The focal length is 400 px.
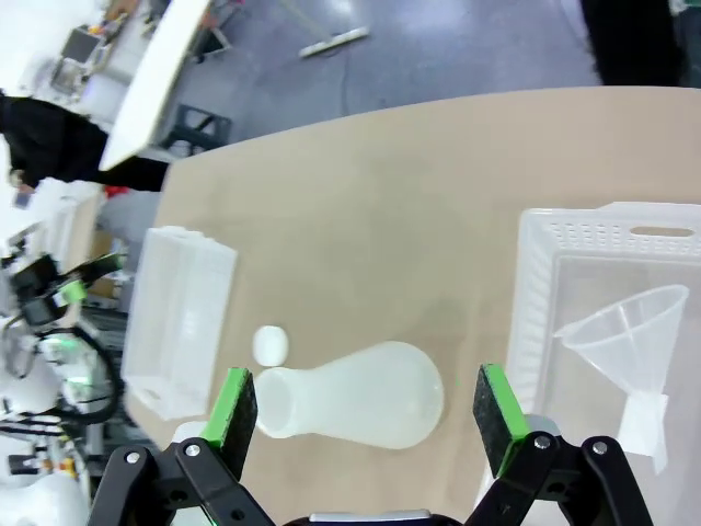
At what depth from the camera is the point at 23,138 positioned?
110.2 cm

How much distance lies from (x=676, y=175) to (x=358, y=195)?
1.141 ft

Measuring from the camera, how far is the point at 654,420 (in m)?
0.232

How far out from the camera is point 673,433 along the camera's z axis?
218 mm

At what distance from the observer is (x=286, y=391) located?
0.245 metres

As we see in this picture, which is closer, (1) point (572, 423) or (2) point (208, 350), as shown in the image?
(1) point (572, 423)

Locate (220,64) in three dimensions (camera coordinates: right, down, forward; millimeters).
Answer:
(-1132, -1756, 2911)

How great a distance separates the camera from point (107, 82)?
2735 mm

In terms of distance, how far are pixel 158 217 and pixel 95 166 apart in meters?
0.936

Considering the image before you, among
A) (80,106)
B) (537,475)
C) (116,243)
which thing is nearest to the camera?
(537,475)

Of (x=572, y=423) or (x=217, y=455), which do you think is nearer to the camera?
(x=217, y=455)

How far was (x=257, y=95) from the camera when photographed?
7.837ft

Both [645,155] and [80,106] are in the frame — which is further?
[80,106]

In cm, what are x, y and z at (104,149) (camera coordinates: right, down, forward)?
(-108.2, -52.5, 141.9)

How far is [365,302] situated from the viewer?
0.431 metres

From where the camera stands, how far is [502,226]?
0.351 metres

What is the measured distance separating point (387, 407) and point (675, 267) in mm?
265

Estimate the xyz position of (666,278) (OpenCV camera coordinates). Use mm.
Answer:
(255, 7, 250)

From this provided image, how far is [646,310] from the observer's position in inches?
10.09

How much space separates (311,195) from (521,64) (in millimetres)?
1284

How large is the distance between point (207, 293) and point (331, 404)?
36.9cm

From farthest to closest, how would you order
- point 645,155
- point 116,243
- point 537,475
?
point 116,243, point 645,155, point 537,475

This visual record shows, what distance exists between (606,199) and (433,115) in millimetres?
218
